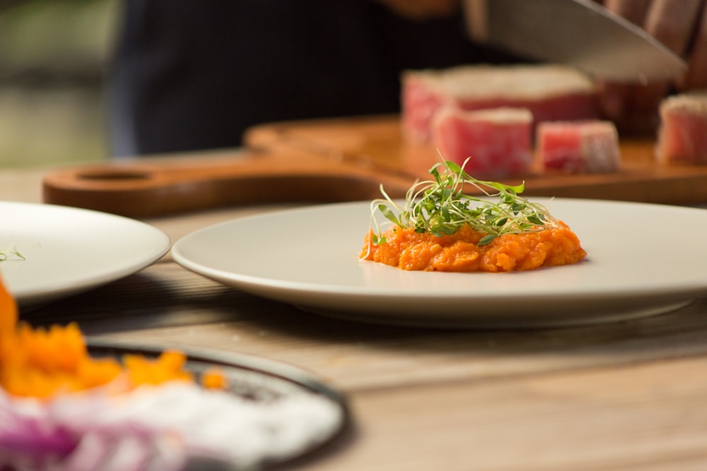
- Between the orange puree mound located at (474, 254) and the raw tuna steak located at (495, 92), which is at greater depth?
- the raw tuna steak
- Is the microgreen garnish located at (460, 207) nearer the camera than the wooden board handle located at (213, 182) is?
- yes
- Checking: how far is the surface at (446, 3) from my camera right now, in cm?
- 121.5 centimeters
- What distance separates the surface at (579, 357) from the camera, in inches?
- 19.3 inches
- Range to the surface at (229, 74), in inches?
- 47.7 inches
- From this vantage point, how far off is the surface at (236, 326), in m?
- 0.530 meters
